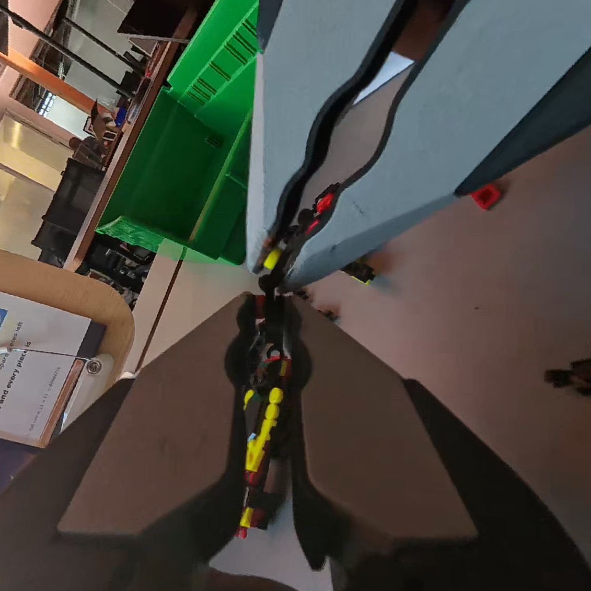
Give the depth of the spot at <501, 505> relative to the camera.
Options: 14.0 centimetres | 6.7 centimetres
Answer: 6.7 centimetres
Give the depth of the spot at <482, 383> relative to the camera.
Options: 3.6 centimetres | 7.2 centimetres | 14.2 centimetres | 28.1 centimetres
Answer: 14.2 centimetres
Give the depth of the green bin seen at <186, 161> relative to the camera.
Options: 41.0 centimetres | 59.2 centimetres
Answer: 59.2 centimetres
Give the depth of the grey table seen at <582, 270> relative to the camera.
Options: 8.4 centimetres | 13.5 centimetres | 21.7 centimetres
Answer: 13.5 centimetres
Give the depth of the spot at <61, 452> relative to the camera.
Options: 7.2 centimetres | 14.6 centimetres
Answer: 7.2 centimetres
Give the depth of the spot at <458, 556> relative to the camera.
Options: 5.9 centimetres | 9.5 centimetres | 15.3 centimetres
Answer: 5.9 centimetres
